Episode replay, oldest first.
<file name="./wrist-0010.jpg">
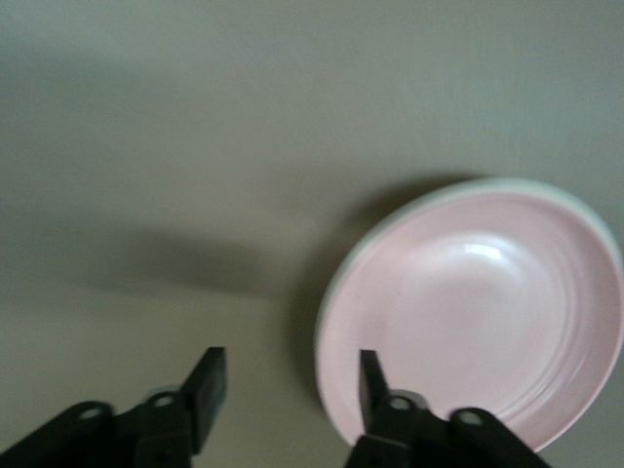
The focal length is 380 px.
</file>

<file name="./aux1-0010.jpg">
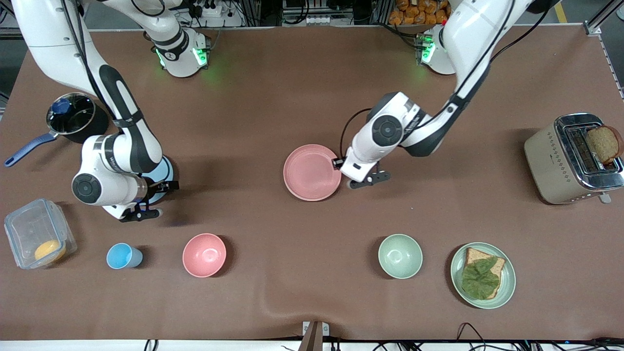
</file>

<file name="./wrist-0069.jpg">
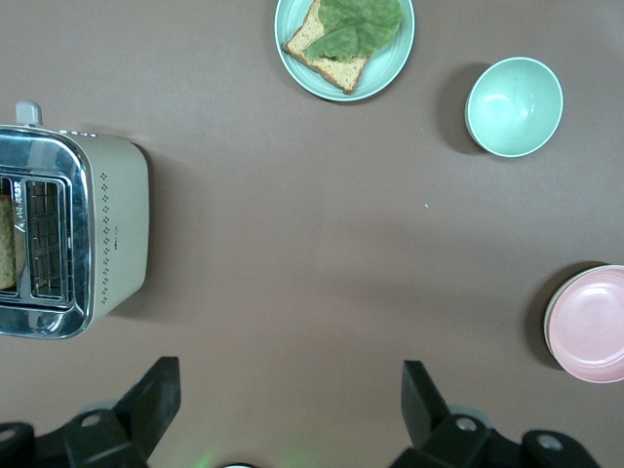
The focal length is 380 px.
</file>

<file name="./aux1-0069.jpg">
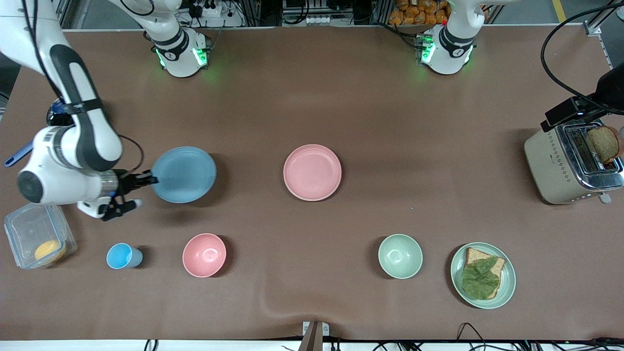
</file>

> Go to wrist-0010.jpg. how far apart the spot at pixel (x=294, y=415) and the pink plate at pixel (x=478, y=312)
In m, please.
distance from the spot at pixel (x=294, y=415) to the pink plate at pixel (x=478, y=312) is roughly 0.145 m
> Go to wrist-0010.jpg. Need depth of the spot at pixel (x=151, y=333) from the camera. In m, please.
Measured from the camera, the spot at pixel (x=151, y=333) is 0.235 m away.
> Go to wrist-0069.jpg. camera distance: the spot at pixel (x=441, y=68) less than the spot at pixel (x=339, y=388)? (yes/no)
yes
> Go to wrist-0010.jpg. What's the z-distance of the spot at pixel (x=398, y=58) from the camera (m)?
The camera is separated from the spot at pixel (x=398, y=58) by 0.197 m.
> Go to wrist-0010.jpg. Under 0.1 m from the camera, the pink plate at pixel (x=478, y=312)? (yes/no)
no
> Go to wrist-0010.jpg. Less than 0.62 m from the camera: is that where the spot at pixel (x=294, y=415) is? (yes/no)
yes
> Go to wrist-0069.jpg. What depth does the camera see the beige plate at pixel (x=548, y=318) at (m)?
Seen from the camera, the beige plate at pixel (x=548, y=318) lies at a depth of 0.618 m.
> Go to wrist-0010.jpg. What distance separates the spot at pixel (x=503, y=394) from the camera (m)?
Measured from the camera, the spot at pixel (x=503, y=394) is 0.259 m away.
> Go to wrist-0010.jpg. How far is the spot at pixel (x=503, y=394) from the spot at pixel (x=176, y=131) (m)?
Going straight from the spot at pixel (x=503, y=394) to the spot at pixel (x=176, y=131) covers 0.268 m.
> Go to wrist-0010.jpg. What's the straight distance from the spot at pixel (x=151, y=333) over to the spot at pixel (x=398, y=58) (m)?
Between the spot at pixel (x=151, y=333) and the spot at pixel (x=398, y=58), the distance is 0.215 m.
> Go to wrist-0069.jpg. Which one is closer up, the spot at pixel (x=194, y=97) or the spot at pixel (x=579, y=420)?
Looking at the spot at pixel (x=194, y=97) and the spot at pixel (x=579, y=420), the camera sits closer to the spot at pixel (x=194, y=97).
